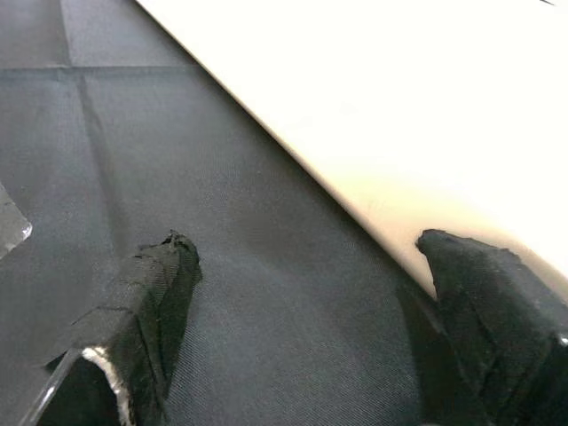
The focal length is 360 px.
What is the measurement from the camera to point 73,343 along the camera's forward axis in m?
0.056

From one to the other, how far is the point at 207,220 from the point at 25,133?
0.093 m

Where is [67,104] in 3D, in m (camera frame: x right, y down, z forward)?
(-0.108, -0.052, 0.174)

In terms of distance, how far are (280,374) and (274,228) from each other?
5.6 cm

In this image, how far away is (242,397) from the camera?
0.324 ft

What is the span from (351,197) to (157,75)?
0.140m

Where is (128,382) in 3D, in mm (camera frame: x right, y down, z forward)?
(-28, 30, 62)

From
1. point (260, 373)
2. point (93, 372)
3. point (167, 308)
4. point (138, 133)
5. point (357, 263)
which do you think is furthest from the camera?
point (138, 133)

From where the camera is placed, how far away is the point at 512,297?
65 millimetres

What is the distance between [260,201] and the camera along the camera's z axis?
15.2cm

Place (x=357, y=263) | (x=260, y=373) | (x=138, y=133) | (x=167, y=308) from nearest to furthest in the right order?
1. (x=167, y=308)
2. (x=260, y=373)
3. (x=357, y=263)
4. (x=138, y=133)

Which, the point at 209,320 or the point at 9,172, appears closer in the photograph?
the point at 209,320

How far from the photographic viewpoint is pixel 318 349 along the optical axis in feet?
0.366

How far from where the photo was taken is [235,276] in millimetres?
125

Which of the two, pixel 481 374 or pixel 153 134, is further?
pixel 153 134

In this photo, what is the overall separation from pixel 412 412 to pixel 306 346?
0.114 feet

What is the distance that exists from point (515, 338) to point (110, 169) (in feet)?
0.495

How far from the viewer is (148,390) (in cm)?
6.8

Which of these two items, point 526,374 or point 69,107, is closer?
point 526,374

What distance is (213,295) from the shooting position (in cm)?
11.8

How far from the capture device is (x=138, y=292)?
68mm

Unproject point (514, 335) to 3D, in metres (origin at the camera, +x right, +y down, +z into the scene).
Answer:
(0.040, 0.022, 0.064)

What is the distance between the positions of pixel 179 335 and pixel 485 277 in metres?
0.067
